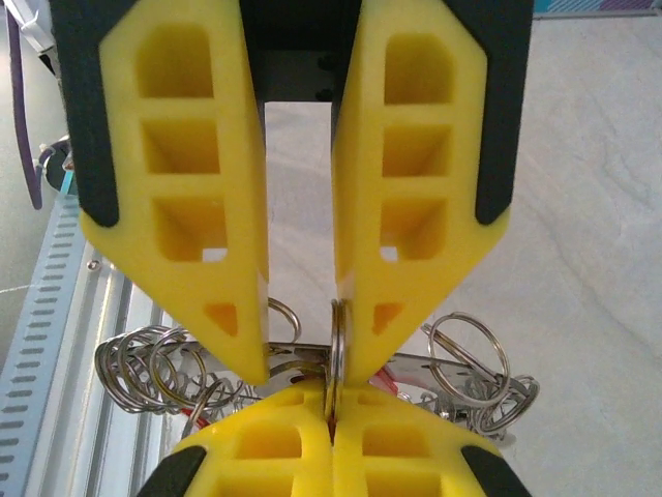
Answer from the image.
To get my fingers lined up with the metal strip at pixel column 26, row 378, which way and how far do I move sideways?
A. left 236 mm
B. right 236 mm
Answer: A. left 236 mm
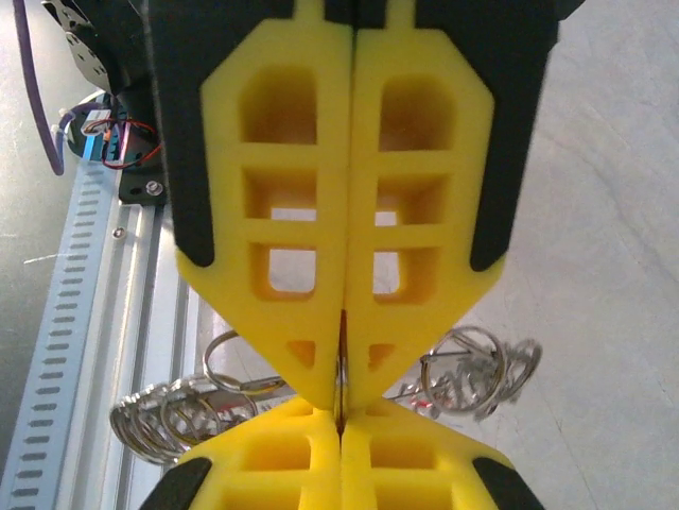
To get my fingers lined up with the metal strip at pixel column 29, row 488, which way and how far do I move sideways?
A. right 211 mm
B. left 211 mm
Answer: B. left 211 mm
